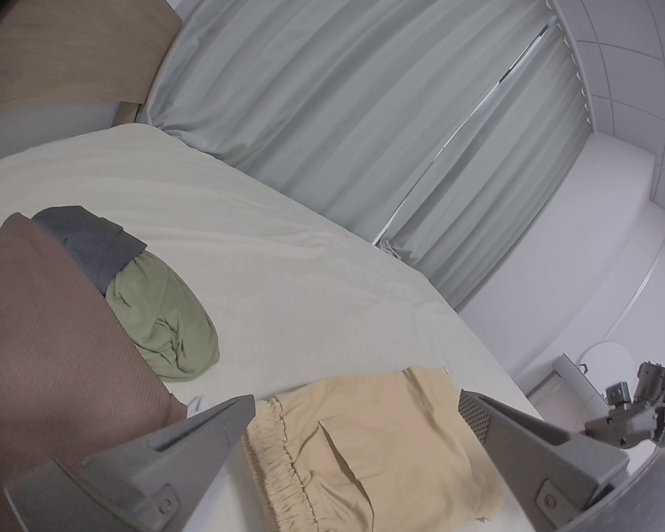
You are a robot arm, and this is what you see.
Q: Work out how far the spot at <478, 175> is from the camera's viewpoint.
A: Around 124.0 cm.
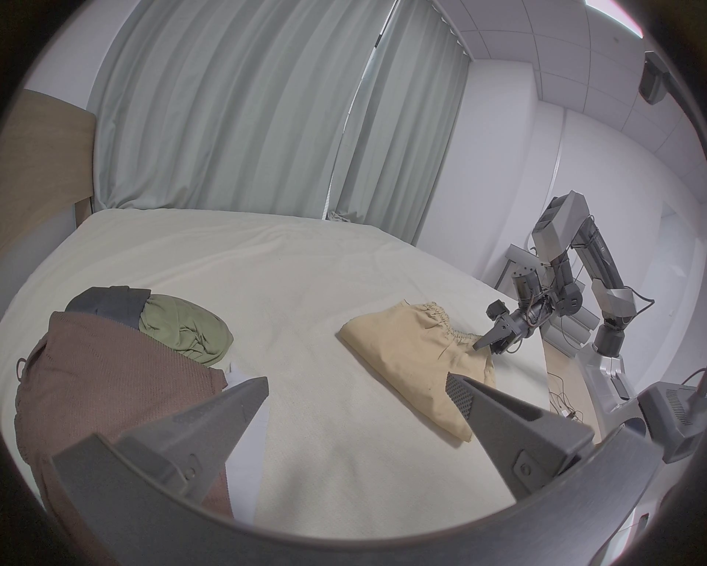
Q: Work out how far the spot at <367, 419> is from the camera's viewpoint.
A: Around 20.1 cm.
